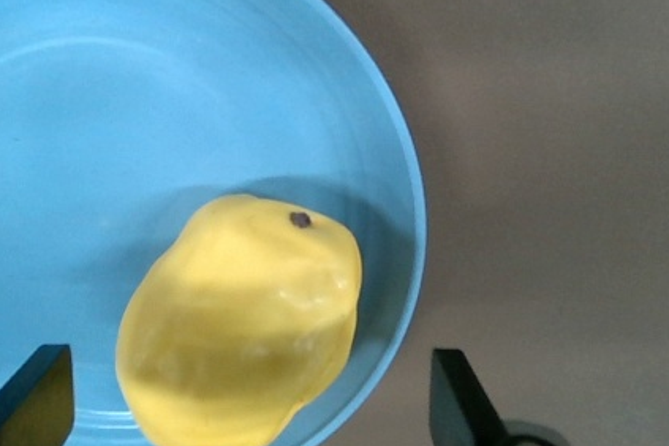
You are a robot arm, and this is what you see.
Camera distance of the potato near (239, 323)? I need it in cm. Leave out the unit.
15.9
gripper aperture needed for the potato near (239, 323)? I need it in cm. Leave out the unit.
7.9
